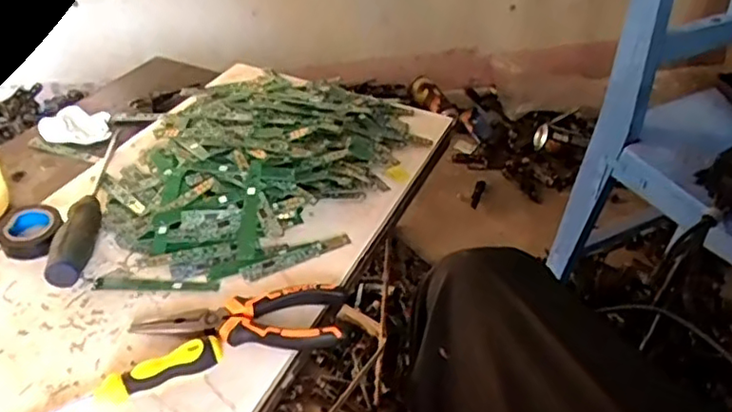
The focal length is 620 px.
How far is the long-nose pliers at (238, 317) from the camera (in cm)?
47.9
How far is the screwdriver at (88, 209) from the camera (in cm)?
57.1
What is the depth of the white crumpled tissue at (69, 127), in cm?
69.5
